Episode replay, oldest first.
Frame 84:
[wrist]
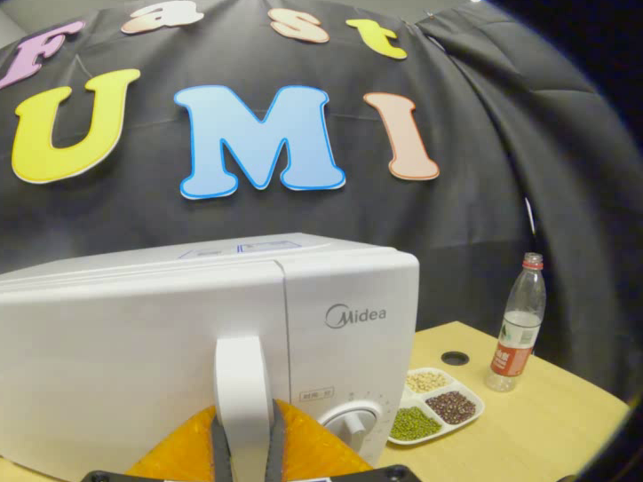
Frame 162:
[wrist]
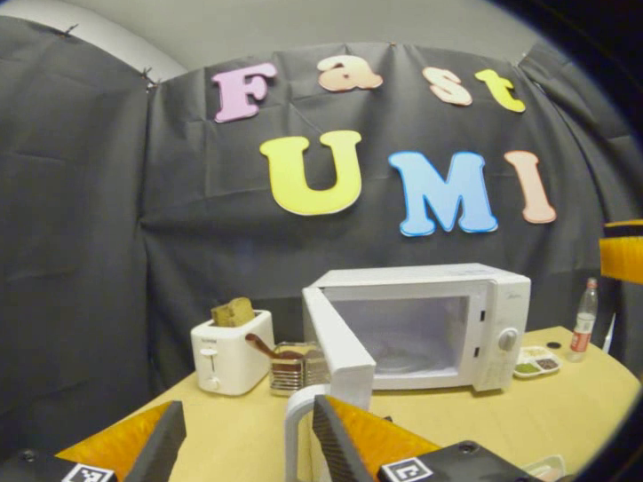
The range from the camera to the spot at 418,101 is 978 mm.
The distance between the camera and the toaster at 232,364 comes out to 519 mm.
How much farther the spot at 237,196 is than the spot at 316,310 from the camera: 589 mm.
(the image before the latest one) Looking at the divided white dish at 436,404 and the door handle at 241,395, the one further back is the divided white dish.
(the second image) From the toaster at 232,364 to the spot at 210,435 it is 184 mm.
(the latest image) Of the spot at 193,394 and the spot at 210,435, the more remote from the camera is the spot at 193,394.
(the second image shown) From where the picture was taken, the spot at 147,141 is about 972 mm away.
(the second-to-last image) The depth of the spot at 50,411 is 83 mm.
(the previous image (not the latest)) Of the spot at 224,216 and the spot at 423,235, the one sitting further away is the spot at 423,235.
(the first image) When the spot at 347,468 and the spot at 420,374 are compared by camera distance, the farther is the spot at 420,374.
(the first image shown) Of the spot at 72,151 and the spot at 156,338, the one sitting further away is the spot at 72,151.
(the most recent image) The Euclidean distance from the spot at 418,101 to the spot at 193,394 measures 1338 mm.
